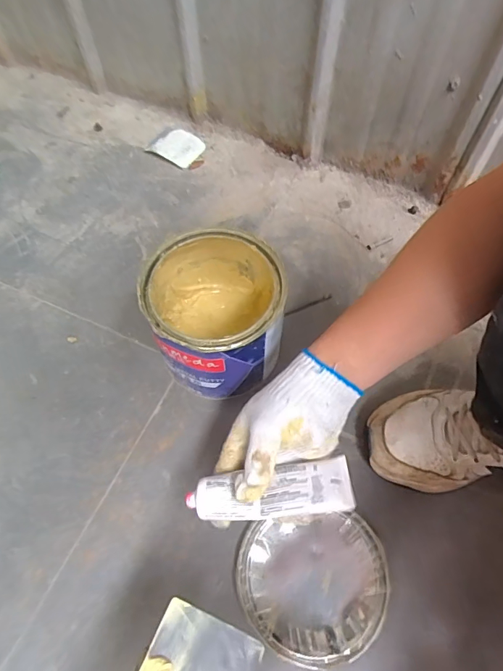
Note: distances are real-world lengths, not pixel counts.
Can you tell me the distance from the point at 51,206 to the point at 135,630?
608 millimetres

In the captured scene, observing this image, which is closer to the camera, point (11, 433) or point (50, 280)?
point (11, 433)

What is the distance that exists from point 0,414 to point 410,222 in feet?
2.12

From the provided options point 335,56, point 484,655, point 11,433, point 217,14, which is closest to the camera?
point 484,655

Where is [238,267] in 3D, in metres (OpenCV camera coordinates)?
(-0.017, -0.088, 0.535)

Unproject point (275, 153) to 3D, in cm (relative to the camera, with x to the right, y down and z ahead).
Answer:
(4.3, -32.3, 74.3)

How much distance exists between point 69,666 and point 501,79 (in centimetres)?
79.2

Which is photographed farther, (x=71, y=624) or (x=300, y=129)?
(x=300, y=129)

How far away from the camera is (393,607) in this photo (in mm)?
420

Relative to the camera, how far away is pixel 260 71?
24.74 inches

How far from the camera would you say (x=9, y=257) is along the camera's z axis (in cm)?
63.1

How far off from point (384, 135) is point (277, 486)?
1.790ft

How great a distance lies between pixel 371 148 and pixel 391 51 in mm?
141

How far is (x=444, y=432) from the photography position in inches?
17.63

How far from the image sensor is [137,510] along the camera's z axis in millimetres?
469

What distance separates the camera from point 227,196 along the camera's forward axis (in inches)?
27.53

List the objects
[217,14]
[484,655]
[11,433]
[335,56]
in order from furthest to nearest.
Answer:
[217,14] → [335,56] → [11,433] → [484,655]

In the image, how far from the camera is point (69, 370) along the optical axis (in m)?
0.55

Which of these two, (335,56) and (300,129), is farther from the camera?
(300,129)

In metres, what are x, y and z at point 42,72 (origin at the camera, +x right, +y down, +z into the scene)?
(-0.415, -0.521, 0.830)

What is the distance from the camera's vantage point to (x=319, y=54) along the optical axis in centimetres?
58.4

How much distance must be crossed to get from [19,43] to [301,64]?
0.59 meters

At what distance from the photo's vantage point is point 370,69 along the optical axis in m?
0.57
